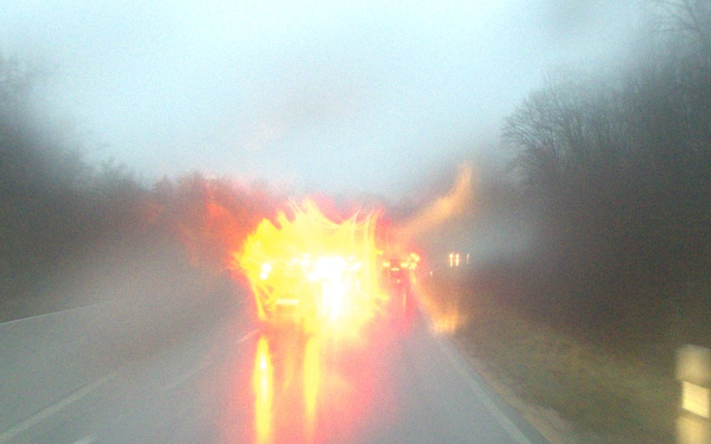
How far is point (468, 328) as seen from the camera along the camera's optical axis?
21176 mm

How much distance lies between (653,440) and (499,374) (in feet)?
20.7

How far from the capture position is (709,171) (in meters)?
21.1

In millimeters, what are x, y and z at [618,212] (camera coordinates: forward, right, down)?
(26877, 7707, -269)

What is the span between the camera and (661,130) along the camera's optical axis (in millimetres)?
22175

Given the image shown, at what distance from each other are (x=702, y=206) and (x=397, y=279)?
3644 cm

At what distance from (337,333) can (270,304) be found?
166 centimetres

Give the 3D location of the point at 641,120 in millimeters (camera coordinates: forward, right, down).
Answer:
(22787, 7071, -2377)

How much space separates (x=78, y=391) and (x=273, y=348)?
1070cm

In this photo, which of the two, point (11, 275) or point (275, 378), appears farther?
point (11, 275)

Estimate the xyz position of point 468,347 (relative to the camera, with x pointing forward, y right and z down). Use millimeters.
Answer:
(16970, 2086, 2222)

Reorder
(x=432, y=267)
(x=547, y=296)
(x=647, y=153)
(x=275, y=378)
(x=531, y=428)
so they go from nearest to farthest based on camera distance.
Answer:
1. (x=531, y=428)
2. (x=275, y=378)
3. (x=647, y=153)
4. (x=547, y=296)
5. (x=432, y=267)

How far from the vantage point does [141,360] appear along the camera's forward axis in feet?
44.0

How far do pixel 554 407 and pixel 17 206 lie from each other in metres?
35.6

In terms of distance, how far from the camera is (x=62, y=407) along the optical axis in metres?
9.33

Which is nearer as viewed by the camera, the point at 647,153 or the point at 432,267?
the point at 647,153

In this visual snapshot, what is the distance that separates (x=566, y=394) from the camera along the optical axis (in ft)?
35.4

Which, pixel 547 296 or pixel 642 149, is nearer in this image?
pixel 642 149

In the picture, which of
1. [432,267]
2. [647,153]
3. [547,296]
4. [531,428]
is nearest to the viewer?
[531,428]

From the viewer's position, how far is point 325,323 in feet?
68.7

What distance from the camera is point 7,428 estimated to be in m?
7.83

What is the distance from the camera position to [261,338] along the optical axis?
20800mm

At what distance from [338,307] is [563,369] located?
29.0 ft
